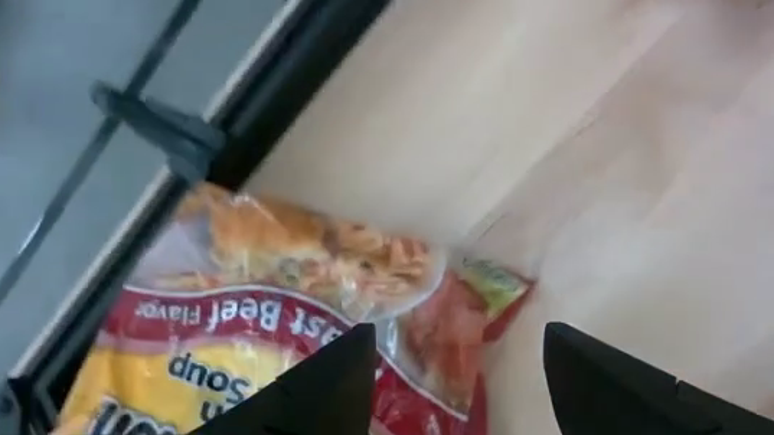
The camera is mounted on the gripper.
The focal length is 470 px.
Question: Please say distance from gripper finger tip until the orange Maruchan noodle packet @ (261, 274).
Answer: 8.4 cm

